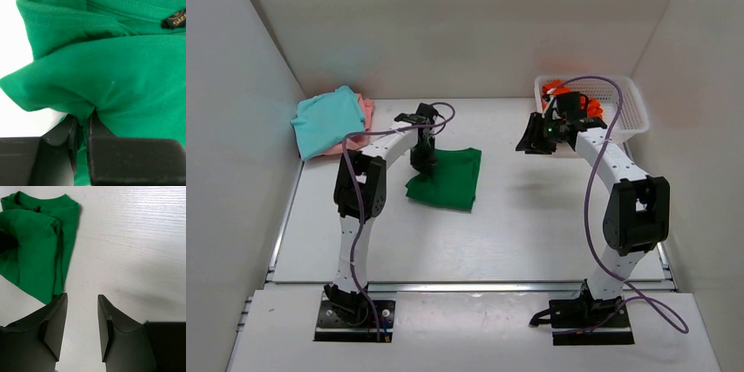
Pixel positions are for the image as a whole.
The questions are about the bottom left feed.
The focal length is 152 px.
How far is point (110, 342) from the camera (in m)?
0.074
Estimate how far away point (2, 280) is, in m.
0.480
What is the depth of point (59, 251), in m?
0.323
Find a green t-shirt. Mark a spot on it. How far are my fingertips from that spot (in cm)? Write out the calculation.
Where the fingertips would meet: pixel (81, 298), depth ≈ 14.9 cm
Green t-shirt: pixel (38, 244), depth ≈ 34.4 cm
Forward = object depth - fingertip depth = 34.4 - 14.9 = 19.5 cm
Right of the fingertips ≈ -10.8 cm
Down from the fingertips ≈ -10.1 cm
Straight-line distance = √(forward² + right² + down²) = √(19.5² + (-10.8)² + (-10.1)²) = 24.5 cm
